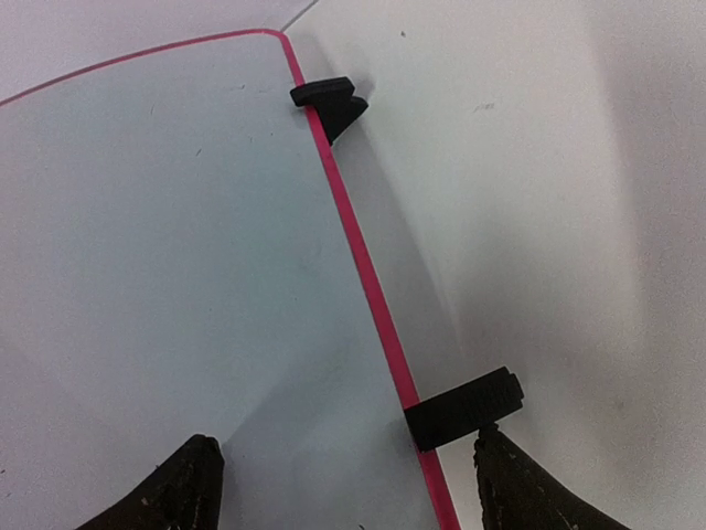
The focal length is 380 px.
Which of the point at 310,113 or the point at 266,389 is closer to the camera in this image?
the point at 266,389

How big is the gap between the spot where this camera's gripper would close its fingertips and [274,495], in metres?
0.028

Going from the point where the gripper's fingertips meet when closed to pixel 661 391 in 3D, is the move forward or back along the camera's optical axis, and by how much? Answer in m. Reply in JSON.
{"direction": "back", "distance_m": 0.018}

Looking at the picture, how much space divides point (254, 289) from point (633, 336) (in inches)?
4.70

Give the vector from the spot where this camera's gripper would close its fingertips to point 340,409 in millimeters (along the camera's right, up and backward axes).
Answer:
(-4, 7, -18)

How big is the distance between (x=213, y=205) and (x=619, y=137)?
142 millimetres

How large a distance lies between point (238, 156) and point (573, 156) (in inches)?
4.86

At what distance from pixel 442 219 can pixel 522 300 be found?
1.82 inches

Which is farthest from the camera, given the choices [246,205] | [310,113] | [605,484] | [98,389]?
[310,113]

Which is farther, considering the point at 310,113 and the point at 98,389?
the point at 310,113

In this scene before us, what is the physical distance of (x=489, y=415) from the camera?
0.339 ft

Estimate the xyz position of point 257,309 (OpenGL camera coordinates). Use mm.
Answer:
(-29, -14, -122)

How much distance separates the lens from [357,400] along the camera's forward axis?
0.114 m

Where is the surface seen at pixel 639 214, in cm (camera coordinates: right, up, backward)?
(8.6, 1.5, -8.8)

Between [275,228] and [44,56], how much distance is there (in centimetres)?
52.5

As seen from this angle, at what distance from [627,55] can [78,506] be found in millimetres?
233

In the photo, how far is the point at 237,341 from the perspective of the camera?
11.7 centimetres

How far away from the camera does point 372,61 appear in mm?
195

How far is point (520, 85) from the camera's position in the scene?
0.404ft

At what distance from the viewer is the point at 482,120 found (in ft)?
0.444

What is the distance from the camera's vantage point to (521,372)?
0.111m

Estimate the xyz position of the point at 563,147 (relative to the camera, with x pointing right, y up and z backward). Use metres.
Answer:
(0.073, 0.040, -0.109)

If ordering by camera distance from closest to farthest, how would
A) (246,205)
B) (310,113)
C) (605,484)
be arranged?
(605,484), (246,205), (310,113)

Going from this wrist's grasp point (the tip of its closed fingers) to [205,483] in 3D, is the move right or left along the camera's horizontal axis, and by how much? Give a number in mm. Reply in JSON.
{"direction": "left", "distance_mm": 39}

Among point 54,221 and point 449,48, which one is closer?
point 54,221

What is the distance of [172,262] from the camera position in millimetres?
124

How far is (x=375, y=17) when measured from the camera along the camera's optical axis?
7.83 inches
